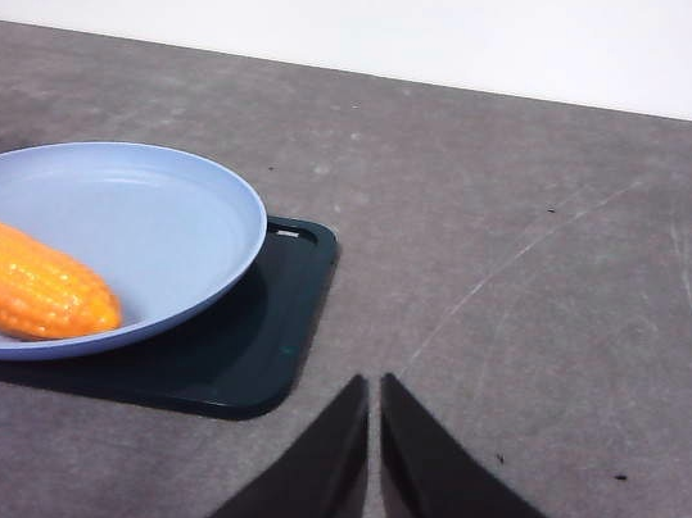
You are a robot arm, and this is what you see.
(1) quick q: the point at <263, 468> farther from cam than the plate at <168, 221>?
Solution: no
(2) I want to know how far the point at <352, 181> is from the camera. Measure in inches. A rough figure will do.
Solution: The point at <352, 181> is at a depth of 19 in.
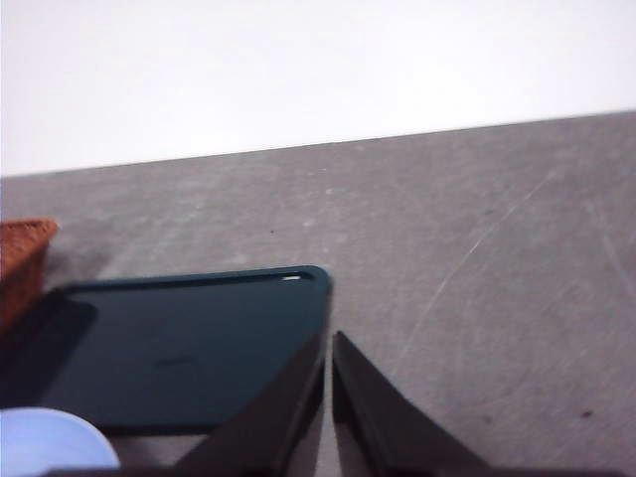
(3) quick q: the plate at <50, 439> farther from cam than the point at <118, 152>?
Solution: no
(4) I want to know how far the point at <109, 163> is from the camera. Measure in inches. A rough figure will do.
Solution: The point at <109, 163> is at a depth of 31 in.
